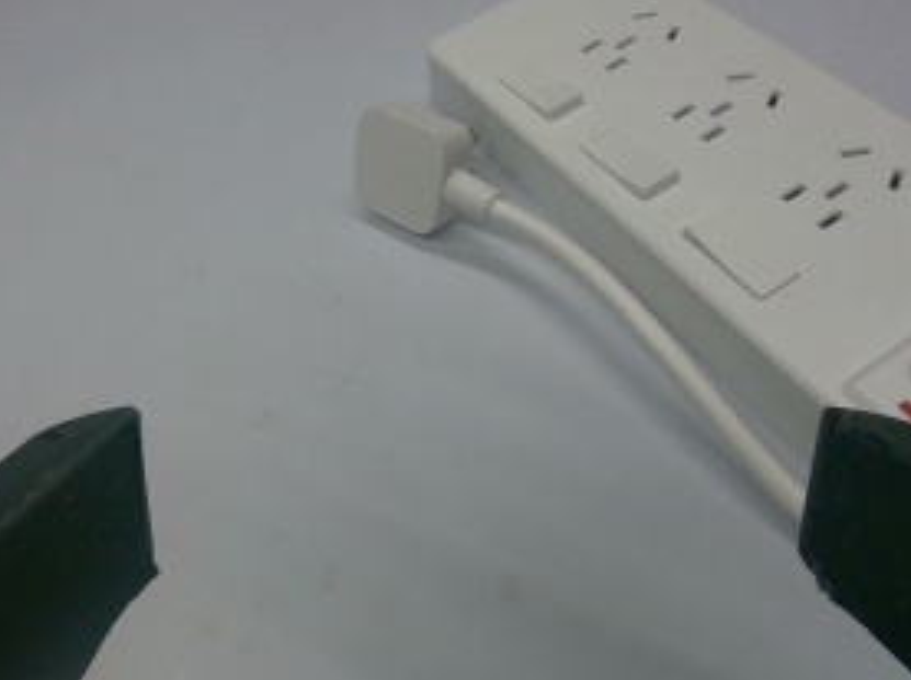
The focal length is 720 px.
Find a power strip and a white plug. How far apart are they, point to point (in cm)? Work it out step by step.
Power strip: pixel (777, 208), depth ≈ 19.5 cm
White plug: pixel (409, 159), depth ≈ 22.5 cm
Offset in the image plane ≈ 10.3 cm
Depth offset = 22.5 - 19.5 = 3.0 cm
Straight-line distance = sqrt(offset in the image plane^2 + depth offset^2) = sqrt(10.3^2 + 3.0^2) = 10.7 cm
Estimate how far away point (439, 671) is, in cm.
17.3
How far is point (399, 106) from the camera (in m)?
0.228
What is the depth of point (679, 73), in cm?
22.8
